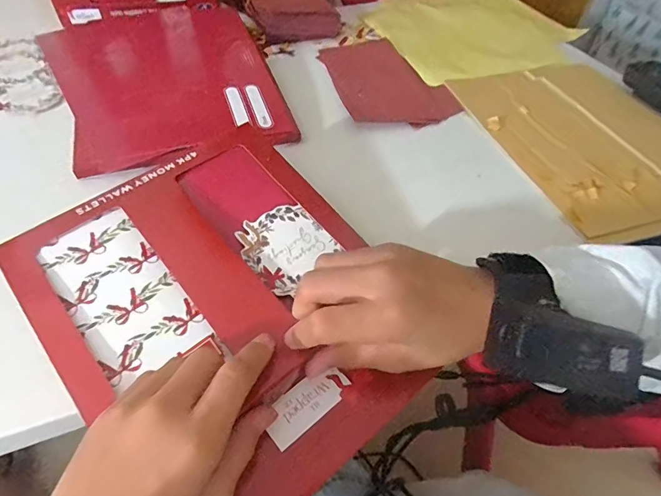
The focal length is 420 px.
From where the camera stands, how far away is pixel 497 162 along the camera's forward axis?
0.393 metres

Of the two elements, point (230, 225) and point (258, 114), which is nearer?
point (230, 225)

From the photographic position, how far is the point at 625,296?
0.737ft

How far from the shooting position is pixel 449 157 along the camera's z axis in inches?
15.40

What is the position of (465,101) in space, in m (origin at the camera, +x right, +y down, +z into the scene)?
(0.147, -0.159, 0.457)

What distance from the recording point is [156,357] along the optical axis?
23.8cm

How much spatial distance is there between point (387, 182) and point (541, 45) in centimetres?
37.2

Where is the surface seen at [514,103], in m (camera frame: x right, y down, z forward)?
(0.201, -0.158, 0.459)

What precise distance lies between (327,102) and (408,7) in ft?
0.894

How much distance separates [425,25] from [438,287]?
464mm

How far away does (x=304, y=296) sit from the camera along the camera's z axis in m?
0.230

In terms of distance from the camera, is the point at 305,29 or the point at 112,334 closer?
the point at 112,334

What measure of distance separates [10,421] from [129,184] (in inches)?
6.32

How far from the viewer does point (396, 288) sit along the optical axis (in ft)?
0.695

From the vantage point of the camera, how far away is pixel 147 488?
0.157 meters

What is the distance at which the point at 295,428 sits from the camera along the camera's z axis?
0.792 feet

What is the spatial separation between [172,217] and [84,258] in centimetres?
5.9

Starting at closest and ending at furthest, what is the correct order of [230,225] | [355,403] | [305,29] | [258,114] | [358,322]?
[358,322], [355,403], [230,225], [258,114], [305,29]

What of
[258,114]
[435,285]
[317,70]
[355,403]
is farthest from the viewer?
[317,70]

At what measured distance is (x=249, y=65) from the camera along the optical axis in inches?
17.53

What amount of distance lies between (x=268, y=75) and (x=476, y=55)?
0.265m

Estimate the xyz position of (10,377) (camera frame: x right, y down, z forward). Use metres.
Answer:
(-0.196, 0.080, 0.258)

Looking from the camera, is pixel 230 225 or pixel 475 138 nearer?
pixel 230 225
